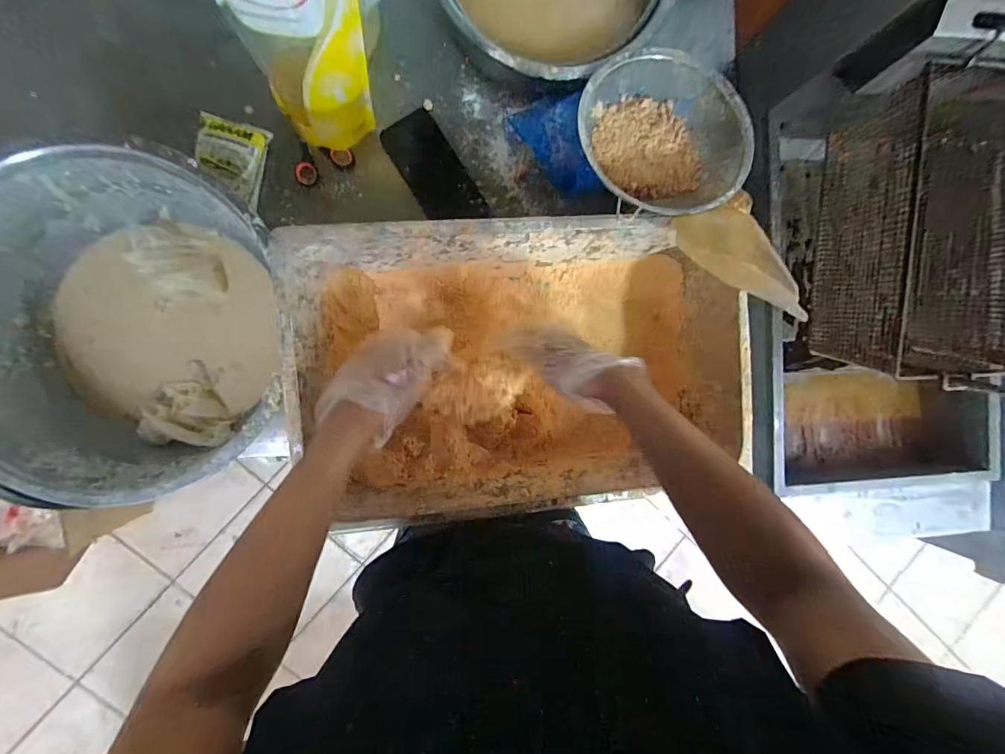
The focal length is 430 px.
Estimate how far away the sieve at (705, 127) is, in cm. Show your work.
Edges: (578, 133), (754, 133)
Real size ≈ 21.4 cm
Size in the image = 754 − 578 = 176 px
Distance from the camera = focal length × real size ÷ size in the image = 430 × 21.4 ÷ 176 = 52.3 cm
